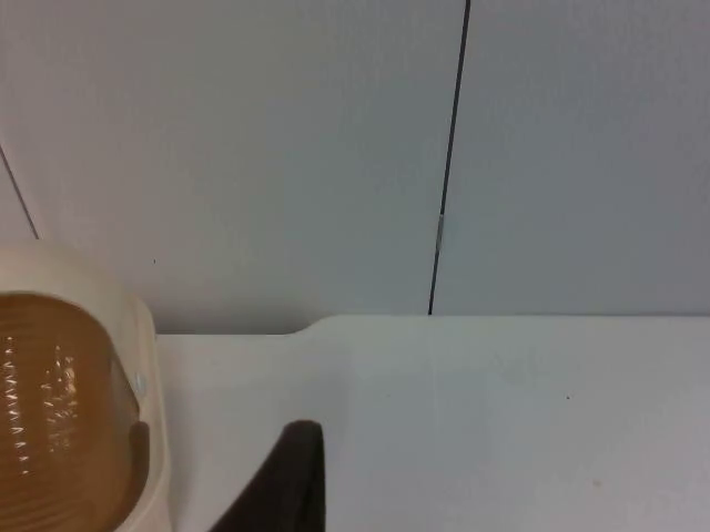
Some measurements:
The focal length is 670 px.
<question>Which is nearer in depth, pixel (661, 282) or pixel (546, 74)?</question>
<answer>Closer: pixel (546, 74)</answer>
<question>What's the 3D distance pixel (142, 191) to pixel (40, 102) in mm?</question>
<answer>It's about 111 mm.</answer>
<question>Please tell me whether pixel (543, 277) or pixel (40, 102) is farther from the camera.</question>
<answer>That would be pixel (543, 277).</answer>
<question>Measure pixel (546, 74) to pixel (543, 277), straight line. Give it in mm.</question>
<answer>It comes to 240 mm.</answer>
<question>Can you measure pixel (661, 282) to pixel (626, 149) in mm?</question>
<answer>That's roughly 194 mm.</answer>
<question>camera to pixel (638, 116) distance pls
Give it in mm.</question>
<answer>Close to 570 mm.</answer>
<question>what depth is pixel (626, 149) at
Give it in mm.</question>
<answer>The depth is 595 mm.</answer>
<question>camera to pixel (142, 191) distance pls
Give it in mm.</question>
<answer>Depth: 629 mm.</answer>
